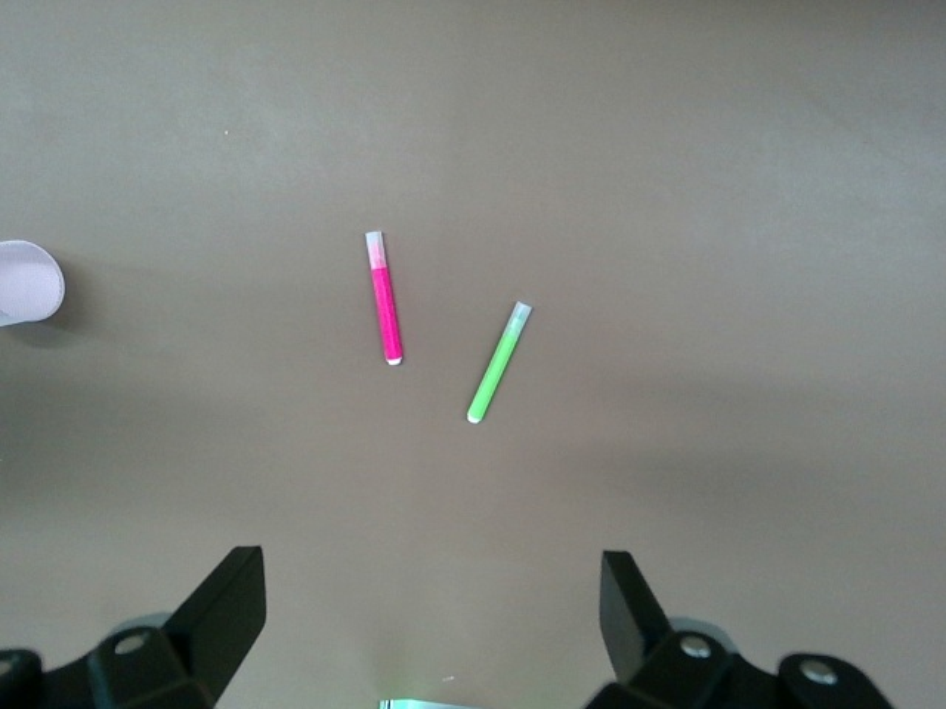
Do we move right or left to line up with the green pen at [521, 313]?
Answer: right
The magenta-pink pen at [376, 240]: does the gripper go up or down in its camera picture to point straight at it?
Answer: up
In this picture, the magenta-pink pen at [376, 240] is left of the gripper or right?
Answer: left
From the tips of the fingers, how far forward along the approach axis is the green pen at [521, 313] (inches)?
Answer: 16.2 in
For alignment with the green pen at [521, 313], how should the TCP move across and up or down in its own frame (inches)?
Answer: right: 2.3 in, then up: 2.2 in
